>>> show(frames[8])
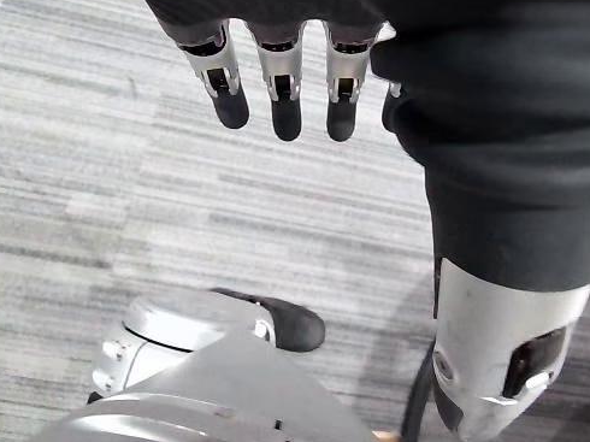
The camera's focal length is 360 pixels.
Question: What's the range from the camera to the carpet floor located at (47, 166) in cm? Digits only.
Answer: 59.3

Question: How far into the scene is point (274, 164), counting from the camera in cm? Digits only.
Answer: 61.9

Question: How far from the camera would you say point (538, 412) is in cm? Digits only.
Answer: 54.7

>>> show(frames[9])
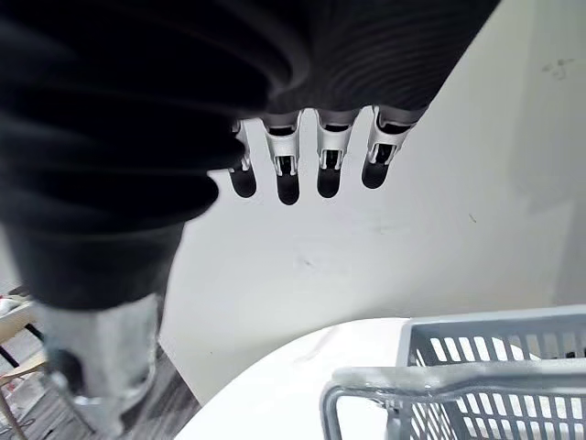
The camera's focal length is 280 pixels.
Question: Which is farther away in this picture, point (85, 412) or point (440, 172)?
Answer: point (440, 172)

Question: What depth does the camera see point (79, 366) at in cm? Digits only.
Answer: 7.1

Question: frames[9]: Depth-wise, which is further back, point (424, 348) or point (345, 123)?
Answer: point (424, 348)

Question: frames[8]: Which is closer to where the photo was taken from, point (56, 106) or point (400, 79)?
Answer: point (400, 79)

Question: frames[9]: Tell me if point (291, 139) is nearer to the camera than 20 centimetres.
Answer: yep

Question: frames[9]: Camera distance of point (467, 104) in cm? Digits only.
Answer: 42.9

